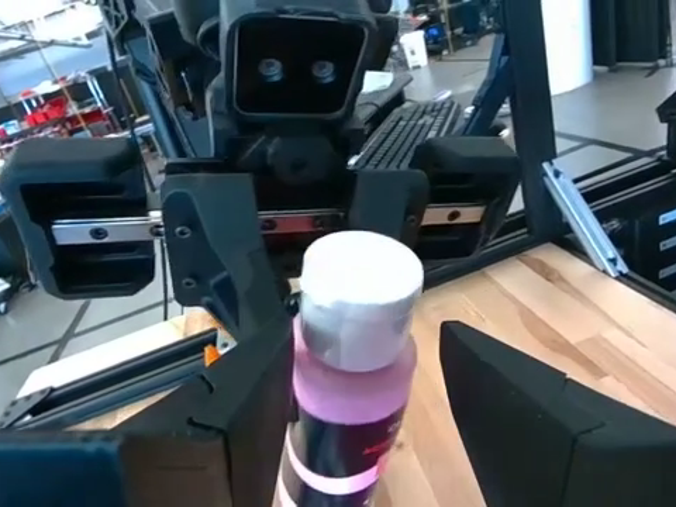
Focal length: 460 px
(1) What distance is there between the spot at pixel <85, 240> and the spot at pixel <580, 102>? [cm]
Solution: Around 460 cm.
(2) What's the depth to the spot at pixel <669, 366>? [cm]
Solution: Around 38 cm.
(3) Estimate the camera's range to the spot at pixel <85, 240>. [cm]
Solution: Around 15 cm.
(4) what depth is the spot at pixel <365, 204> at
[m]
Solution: Around 0.16 m.
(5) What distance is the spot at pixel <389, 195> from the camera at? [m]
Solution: Around 0.16 m.
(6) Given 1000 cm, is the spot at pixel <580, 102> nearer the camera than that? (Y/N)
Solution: Y.
